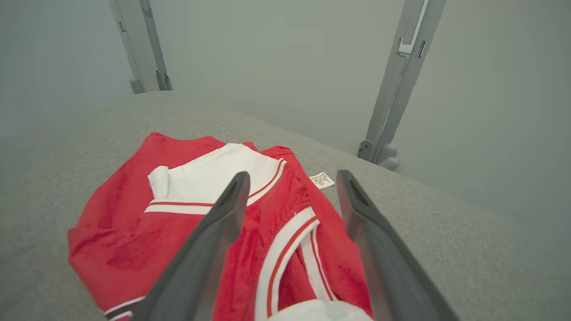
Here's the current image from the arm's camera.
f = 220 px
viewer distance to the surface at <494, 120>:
445 mm.
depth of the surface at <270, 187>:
233 mm.
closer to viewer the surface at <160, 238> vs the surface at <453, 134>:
The surface at <160, 238>.
